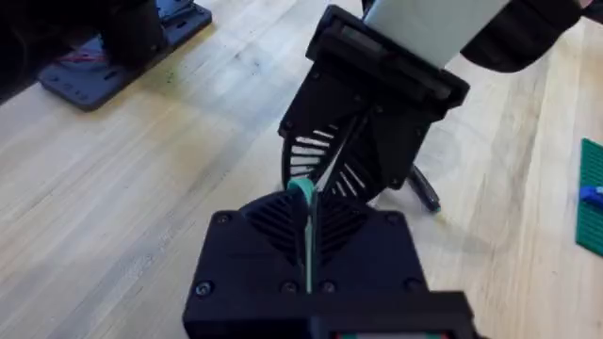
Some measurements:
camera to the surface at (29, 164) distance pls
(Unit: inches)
12.1 in

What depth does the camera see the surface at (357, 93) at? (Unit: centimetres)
21.2 cm

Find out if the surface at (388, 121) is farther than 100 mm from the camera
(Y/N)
Y

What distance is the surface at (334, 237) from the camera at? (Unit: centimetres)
13.8 cm

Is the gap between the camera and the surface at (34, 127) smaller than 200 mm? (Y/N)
N

